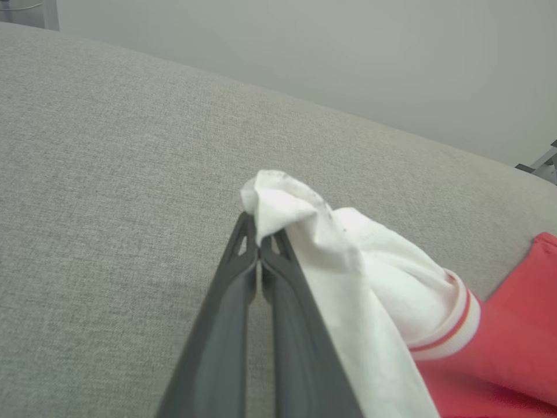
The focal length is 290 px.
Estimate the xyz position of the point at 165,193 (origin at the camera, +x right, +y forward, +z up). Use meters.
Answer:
(-0.077, 0.186, 0.011)

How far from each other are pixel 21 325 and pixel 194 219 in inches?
4.03

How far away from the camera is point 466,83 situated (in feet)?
2.001

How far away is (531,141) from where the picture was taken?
0.737 m

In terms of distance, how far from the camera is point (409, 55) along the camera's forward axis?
56.1 cm

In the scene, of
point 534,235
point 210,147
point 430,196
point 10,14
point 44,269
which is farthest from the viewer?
point 10,14

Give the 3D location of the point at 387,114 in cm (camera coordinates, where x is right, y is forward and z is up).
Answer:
(24.4, 65.5, 21.4)

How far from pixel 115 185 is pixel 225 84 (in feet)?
0.692

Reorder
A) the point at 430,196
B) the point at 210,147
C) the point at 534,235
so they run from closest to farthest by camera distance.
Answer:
the point at 210,147
the point at 430,196
the point at 534,235

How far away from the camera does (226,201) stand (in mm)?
201

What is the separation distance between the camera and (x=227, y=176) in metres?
0.217

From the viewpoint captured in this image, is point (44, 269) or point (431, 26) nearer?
point (44, 269)

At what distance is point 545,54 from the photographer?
0.568 metres

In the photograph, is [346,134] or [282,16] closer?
[346,134]

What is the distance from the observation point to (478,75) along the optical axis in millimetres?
598

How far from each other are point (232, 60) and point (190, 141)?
40.6 cm

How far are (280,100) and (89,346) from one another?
0.321 meters

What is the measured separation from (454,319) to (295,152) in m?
0.181

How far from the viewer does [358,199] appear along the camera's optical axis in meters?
0.259

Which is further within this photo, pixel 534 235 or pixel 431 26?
pixel 431 26

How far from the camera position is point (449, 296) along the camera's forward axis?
5.86 inches

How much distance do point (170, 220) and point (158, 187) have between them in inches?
1.16

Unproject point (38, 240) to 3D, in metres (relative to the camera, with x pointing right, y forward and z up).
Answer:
(-0.129, 0.137, -0.017)
